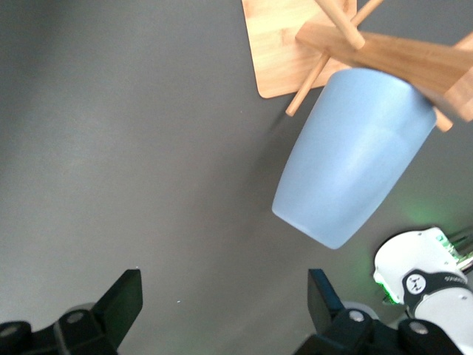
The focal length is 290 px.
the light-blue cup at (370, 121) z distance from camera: 17.0cm.
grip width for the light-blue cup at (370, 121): 7.2cm.
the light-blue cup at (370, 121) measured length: 10.9cm.
